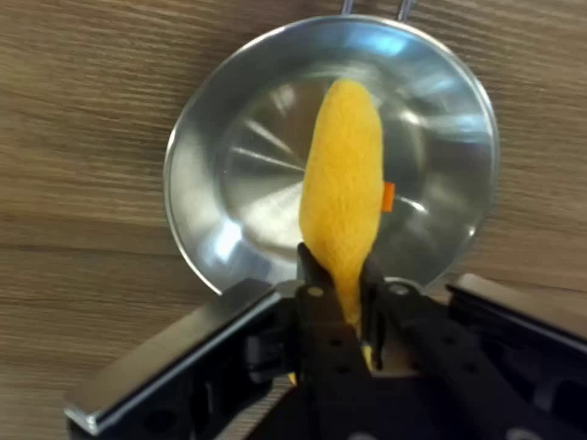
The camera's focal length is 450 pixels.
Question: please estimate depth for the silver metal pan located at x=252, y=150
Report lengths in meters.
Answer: The silver metal pan located at x=252, y=150 sits about 0.209m away.

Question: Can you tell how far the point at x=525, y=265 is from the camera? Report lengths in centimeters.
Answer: Roughly 25.6cm from the viewpoint.

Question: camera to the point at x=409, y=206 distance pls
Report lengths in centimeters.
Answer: It's 22.2cm away.

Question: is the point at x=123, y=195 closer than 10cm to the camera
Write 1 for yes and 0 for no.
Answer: 0

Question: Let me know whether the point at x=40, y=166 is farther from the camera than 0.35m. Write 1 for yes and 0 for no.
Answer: 0

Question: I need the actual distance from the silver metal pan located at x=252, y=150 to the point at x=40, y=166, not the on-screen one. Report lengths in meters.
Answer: The distance is about 0.102m.

